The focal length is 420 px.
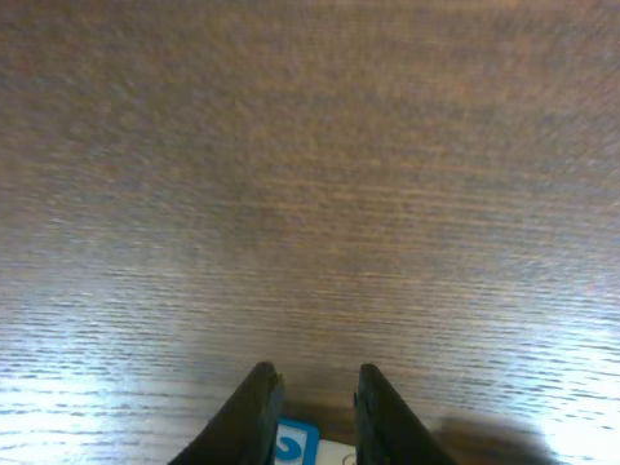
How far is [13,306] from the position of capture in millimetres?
155

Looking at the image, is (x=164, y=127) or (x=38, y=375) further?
(x=38, y=375)

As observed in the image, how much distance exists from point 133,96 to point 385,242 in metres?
0.09

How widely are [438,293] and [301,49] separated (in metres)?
0.09

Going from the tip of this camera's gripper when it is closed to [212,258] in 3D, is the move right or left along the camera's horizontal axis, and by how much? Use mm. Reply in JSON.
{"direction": "left", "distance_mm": 34}

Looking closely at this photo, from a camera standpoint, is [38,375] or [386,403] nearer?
[386,403]

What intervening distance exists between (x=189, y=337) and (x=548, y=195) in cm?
12.8

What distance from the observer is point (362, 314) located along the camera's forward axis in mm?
141

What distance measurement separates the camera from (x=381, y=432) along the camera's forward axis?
65mm

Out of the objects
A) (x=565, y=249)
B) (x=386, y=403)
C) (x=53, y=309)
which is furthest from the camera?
(x=53, y=309)

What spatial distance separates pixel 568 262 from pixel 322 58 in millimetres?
99

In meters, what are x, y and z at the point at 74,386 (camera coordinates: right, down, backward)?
(-0.090, 0.059, -0.159)

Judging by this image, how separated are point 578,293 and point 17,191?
0.19 meters

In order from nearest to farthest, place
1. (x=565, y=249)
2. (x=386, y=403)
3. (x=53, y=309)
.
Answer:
(x=386, y=403)
(x=565, y=249)
(x=53, y=309)

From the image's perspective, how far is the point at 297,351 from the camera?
0.15m

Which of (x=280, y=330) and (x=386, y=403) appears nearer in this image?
(x=386, y=403)

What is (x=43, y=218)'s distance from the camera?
0.15 meters

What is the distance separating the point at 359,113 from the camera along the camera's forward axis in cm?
12.9

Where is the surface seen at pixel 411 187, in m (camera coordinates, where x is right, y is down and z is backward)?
(0.032, -0.014, -0.131)

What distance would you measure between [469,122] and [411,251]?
4.3 centimetres

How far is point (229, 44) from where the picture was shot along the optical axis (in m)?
0.13

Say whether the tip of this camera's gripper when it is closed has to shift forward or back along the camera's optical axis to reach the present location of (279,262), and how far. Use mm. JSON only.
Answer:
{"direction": "forward", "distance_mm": 46}

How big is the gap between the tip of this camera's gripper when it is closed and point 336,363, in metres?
0.05

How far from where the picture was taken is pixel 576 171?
12.4 centimetres

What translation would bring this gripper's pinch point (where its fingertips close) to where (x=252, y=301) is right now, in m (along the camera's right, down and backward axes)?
(-0.020, -0.011, -0.049)

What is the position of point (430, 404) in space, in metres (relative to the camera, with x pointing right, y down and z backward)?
(0.042, 0.060, -0.144)

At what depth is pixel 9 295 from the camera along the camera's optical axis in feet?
0.51
